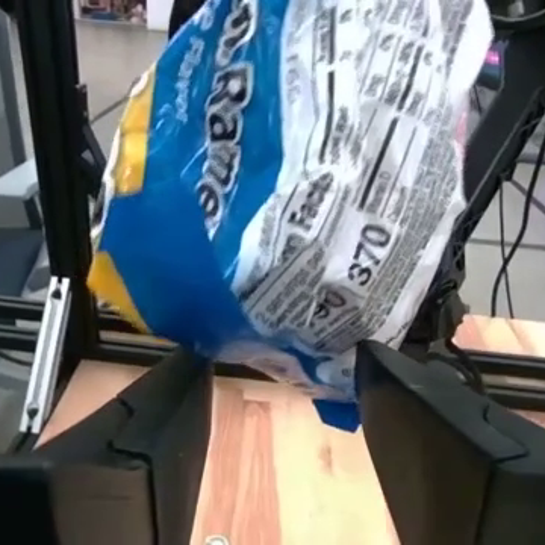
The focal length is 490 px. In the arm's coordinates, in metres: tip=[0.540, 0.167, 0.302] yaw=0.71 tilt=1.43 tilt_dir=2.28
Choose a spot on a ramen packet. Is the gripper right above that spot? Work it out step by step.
Ramen packet: at (286, 199)
Spot straight below the gripper: (289, 358)
Error right in the picture ~ -0.004 m
Error up in the picture ~ 0.002 m
Picture right, in the arm's axes = (cos(yaw), sin(yaw)) = (cos(0.71), sin(0.71)) = (0.758, 0.652)
Picture up, in the arm's axes = (-sin(yaw), cos(yaw)) = (-0.652, 0.758)
Move = error right * picture right + error up * picture up = -0.004 * (0.758, 0.652) + 0.002 * (-0.652, 0.758) = (-0.004, -0.001) m
Goal = tip + move = (0.540, 0.167) + (-0.004, -0.001) = (0.536, 0.166) m
Length of the move = sqrt((-0.004)**2 + (-0.001)**2) = 0.004 m
Lined up (within 0.02 m)? 0.004 < 0.02, so yes
